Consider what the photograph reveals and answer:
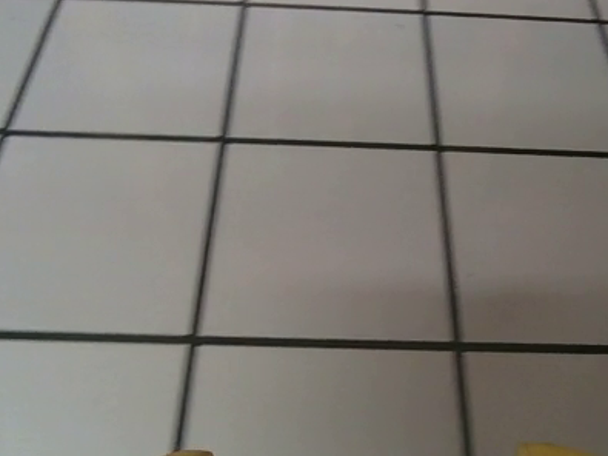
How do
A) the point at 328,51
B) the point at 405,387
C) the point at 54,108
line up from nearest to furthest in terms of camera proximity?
the point at 405,387, the point at 54,108, the point at 328,51

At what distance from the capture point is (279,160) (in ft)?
0.915

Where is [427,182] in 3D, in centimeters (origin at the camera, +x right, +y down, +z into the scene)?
(5.6, -2.0, 27.1)

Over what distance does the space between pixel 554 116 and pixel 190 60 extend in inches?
7.28

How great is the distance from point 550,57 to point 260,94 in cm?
15.5

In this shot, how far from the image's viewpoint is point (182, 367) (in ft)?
0.733

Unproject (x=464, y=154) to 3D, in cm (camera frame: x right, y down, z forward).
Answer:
(7.5, -3.4, 28.0)

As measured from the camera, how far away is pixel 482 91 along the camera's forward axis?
0.997 ft

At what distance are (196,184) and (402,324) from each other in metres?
0.109

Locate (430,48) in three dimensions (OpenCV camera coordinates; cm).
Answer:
(6.7, -9.5, 32.2)

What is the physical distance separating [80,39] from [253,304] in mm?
181

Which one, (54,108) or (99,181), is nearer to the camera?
(99,181)

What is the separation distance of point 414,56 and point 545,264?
13.4 centimetres

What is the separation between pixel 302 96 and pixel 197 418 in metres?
0.162

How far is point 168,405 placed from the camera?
0.215 metres

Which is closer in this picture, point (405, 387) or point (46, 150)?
point (405, 387)

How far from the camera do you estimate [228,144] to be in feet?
0.933

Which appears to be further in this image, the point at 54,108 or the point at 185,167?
the point at 54,108

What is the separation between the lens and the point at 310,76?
1.018ft

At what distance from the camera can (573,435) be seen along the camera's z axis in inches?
8.10

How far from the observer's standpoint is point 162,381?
0.723ft

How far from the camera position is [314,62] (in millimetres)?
316

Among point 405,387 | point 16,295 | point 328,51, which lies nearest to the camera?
point 405,387
